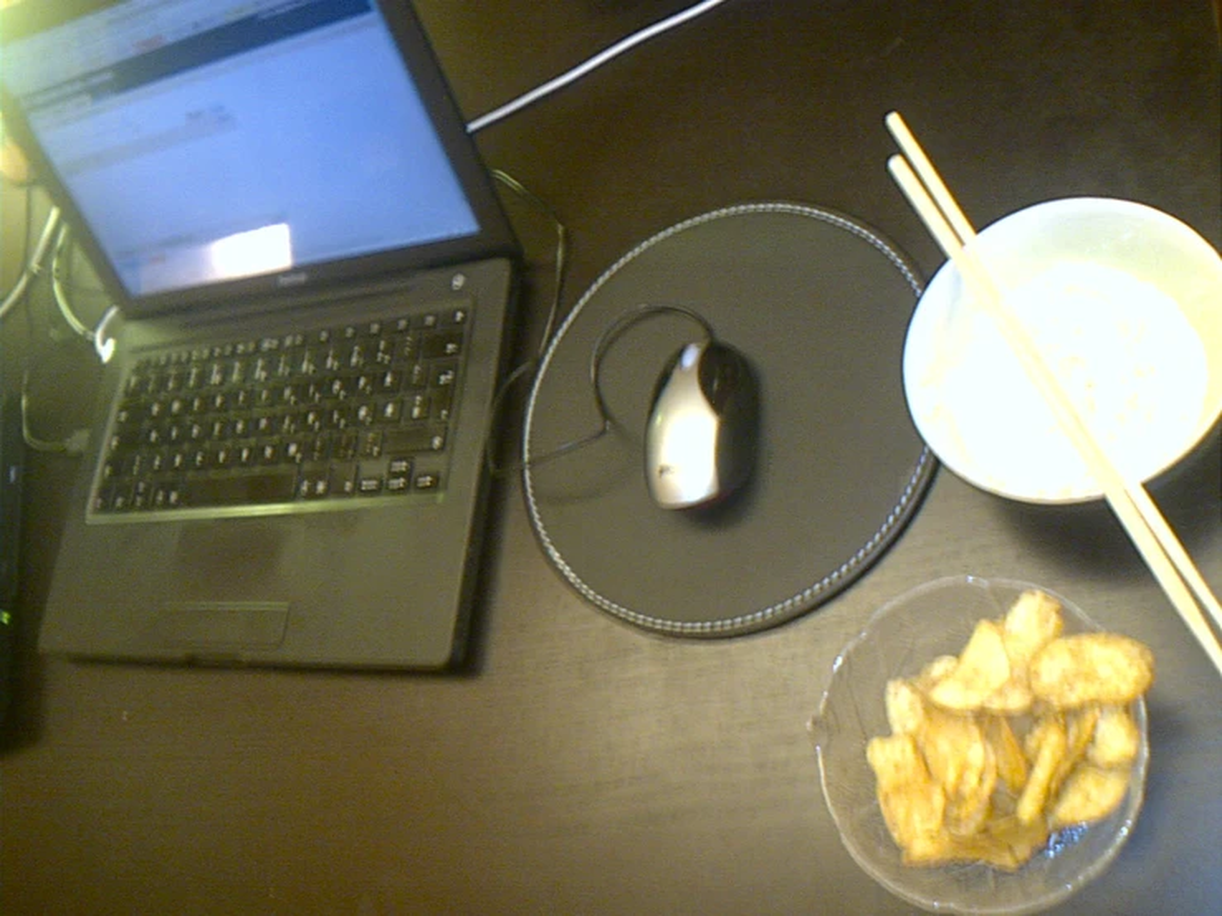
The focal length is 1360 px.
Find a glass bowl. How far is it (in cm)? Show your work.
Location: (867, 718)
Edges: (873, 615), (1029, 910)
Span in pixels = sqrt((1029 - 873)^2 + (910 - 615)^2) = 334 px
True span ≈ 17.9 cm
Depth = focal length * true span / span in pixels = 1360 * 17.9 / 334 = 72.9 cm
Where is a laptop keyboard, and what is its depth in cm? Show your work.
Location: (288, 419)
Edges: (106, 458), (457, 382)
Span in pixels = sqrt((457 - 106)^2 + (458 - 382)^2) = 359 px
True span ≈ 26.4 cm
Depth = focal length * true span / span in pixels = 1360 * 26.4 / 359 = 100.0 cm
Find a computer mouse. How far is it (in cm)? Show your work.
Location: (701, 427)
Edges: (683, 508), (718, 341)
Span in pixels = sqrt((718 - 683)^2 + (508 - 341)^2) = 171 px
True span ≈ 10.4 cm
Depth = focal length * true span / span in pixels = 1360 * 10.4 / 171 = 82.7 cm
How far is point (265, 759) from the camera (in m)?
0.91
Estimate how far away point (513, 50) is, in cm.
114.4
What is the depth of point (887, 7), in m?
0.97
